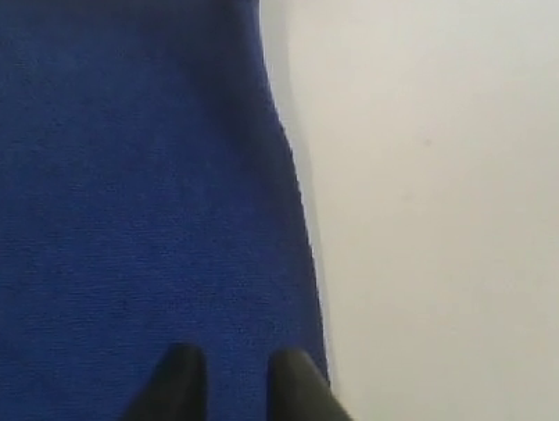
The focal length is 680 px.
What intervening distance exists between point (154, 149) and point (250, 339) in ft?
0.241

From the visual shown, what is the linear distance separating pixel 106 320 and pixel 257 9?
128 mm

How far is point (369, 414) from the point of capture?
0.229 meters

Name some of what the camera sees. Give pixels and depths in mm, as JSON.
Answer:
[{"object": "towel", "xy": [31, 166], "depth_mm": 227}]

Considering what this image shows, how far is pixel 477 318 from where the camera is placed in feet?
0.811

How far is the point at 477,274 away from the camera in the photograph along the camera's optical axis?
0.252 meters

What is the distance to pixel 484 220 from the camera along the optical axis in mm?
258

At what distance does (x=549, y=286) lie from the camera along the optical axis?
25.7 cm

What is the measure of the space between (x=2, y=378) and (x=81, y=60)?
0.365 feet

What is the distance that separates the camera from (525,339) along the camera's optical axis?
24.9 centimetres

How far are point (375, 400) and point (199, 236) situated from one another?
0.265 ft

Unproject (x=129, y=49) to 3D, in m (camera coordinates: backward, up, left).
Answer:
(-0.245, 0.058, 0.054)

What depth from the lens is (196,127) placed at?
0.243m

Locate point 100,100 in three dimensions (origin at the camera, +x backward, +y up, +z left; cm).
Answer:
(-23.8, 3.9, 6.3)

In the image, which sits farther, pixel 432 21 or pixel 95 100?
pixel 432 21

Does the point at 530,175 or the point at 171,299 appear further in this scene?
the point at 530,175

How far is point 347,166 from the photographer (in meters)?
0.253
